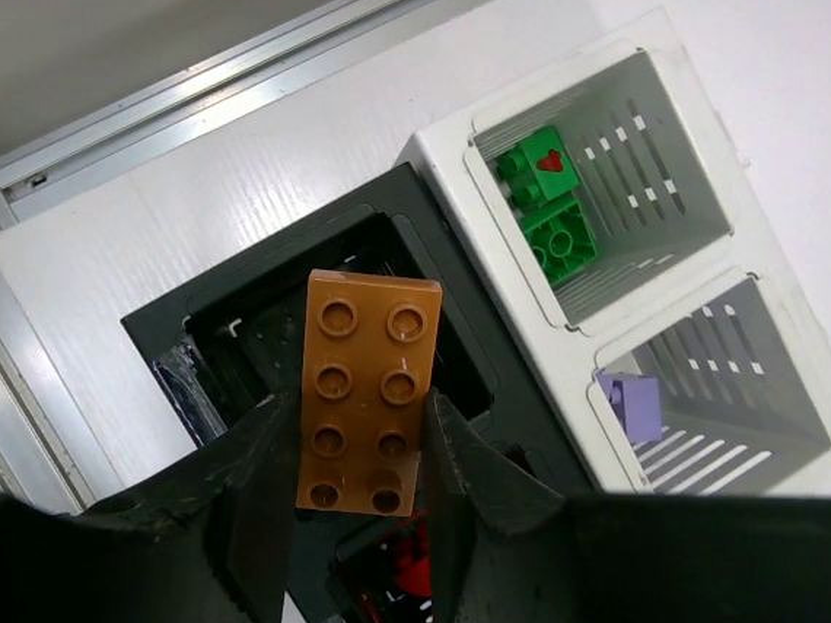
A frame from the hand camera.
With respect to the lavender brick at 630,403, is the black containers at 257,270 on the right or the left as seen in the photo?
left

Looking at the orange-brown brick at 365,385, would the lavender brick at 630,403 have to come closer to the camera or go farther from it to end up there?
closer

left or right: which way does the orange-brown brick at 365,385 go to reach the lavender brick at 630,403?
right

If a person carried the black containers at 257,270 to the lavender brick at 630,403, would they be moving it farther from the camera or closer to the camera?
farther

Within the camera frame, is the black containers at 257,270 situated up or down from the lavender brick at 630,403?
up

